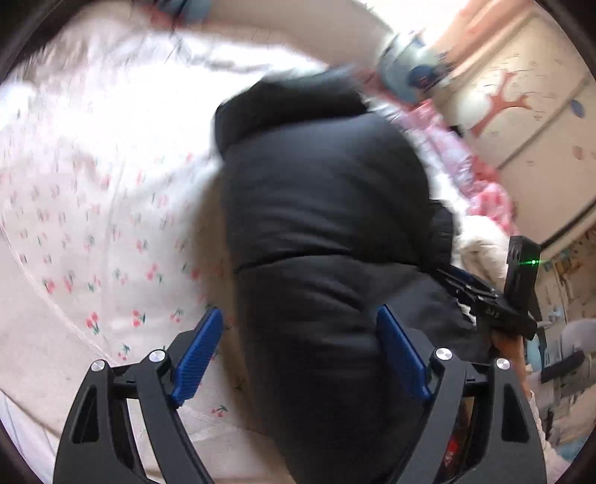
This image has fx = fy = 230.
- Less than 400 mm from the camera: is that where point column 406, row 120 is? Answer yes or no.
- no
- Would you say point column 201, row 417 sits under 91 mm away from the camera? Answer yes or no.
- no
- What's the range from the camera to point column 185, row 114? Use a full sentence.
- From the viewpoint of this photo, point column 185, row 114 is 316 mm away.
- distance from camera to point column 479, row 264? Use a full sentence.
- From where the picture was taken, point column 479, row 264 is about 513 mm away.
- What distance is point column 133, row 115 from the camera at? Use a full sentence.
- The camera's distance to point column 133, row 115 comes out to 256 mm.
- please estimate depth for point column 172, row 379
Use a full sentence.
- Relative to the camera, point column 172, row 379 sits at a depth of 59 mm.
